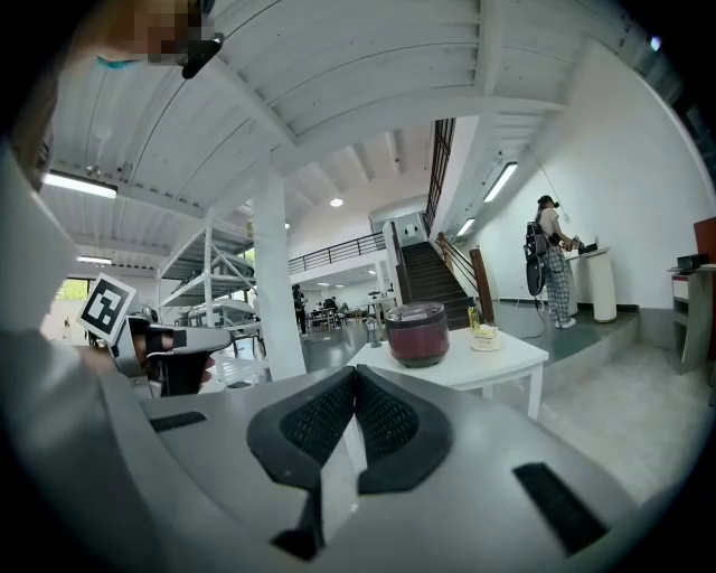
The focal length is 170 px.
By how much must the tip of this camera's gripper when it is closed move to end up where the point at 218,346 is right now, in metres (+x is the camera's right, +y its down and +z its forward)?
(-0.153, 0.019, 0.049)

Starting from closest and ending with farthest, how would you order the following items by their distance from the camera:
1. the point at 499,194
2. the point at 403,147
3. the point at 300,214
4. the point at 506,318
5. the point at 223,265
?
the point at 223,265 → the point at 506,318 → the point at 499,194 → the point at 403,147 → the point at 300,214

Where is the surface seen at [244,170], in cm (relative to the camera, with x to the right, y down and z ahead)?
(-143.3, -143.4, 166.6)

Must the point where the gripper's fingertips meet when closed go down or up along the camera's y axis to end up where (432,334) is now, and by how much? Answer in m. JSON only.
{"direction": "down", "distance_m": 0.121}

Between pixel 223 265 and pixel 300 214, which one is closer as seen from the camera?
pixel 223 265

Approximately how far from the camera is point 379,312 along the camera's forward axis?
298.4cm

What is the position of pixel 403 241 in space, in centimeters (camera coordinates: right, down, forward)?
(238.2, -222.6, 850.6)

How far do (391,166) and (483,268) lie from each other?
6.43m

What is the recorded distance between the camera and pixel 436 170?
11.174 ft

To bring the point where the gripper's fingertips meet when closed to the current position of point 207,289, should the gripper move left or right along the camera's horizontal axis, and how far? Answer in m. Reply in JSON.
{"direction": "left", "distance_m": 1.089}

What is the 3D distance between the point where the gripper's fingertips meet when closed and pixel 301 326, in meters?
5.00

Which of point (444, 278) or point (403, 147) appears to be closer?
point (444, 278)

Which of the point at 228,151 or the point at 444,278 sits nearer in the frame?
the point at 228,151

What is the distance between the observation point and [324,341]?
3.98 metres

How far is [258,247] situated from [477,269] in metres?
3.17

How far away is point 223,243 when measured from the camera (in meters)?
1.52

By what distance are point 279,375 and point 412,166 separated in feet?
28.30

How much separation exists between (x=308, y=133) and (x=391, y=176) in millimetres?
7153

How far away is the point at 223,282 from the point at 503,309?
474.8cm

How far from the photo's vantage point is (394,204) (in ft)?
24.03

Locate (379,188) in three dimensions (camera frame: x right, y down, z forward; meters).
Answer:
(1.056, -4.542, 7.399)

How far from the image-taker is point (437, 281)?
13.327ft

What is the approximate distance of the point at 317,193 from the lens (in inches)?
288.25

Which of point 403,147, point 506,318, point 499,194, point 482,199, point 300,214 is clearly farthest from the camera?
point 300,214

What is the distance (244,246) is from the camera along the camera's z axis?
1685 millimetres

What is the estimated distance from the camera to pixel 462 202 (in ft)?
9.80

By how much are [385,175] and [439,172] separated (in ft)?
15.08
